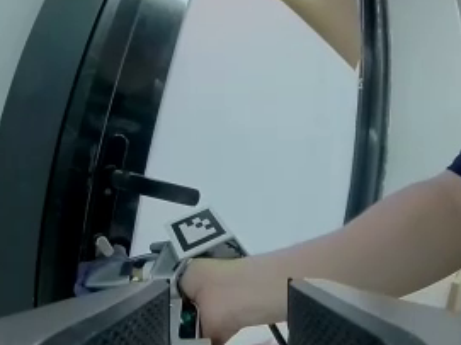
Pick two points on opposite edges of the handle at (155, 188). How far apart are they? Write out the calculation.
Actual span ~ 11.5 cm
Edge pixels: (110, 178), (199, 198)
Span in pixels = sqrt((199 - 110)**2 + (198 - 178)**2) = 91 px
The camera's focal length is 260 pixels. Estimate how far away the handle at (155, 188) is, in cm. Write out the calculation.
Depth = focal length * actual span / span in pixels = 260 * 11.5 / 91 = 32.9 cm
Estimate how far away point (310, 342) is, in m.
0.074
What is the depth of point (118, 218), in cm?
32.1
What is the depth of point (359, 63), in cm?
76.9
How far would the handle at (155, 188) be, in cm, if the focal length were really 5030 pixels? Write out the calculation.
Depth = focal length * actual span / span in pixels = 5030 * 11.5 / 91 = 635.7 cm
